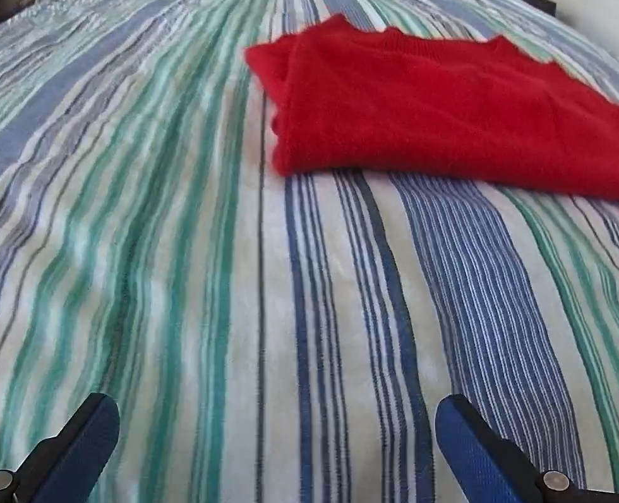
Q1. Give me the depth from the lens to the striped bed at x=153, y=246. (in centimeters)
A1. Depth: 17.4 centimeters.

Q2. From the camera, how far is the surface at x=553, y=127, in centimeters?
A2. Looks like 23.2 centimeters.

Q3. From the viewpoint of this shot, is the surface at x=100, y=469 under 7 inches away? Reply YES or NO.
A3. YES

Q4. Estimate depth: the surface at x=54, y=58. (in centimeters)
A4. 39.7 centimeters.

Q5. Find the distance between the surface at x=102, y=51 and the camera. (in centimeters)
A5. The depth is 38.5 centimeters.

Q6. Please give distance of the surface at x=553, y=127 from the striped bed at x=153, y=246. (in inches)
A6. About 10.7 inches.

